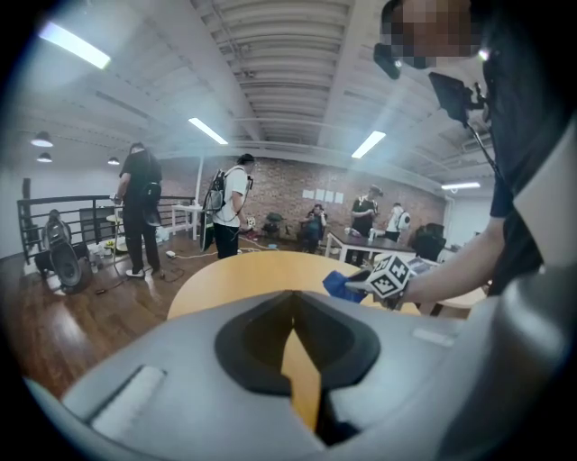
Operator: From the camera, how far is the cloth? [centimeters] Reply in plain English. Write 'NOT_FOUND' for anything that's not in the picture.
Robot: Estimated at 42 cm.
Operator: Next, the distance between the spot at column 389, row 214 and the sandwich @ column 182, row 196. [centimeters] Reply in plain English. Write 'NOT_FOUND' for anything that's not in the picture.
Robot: NOT_FOUND
Operator: Is it the spot at column 208, row 266 or the spot at column 382, row 278 that's closer to the camera? Reply in plain English.
Robot: The spot at column 382, row 278 is closer.
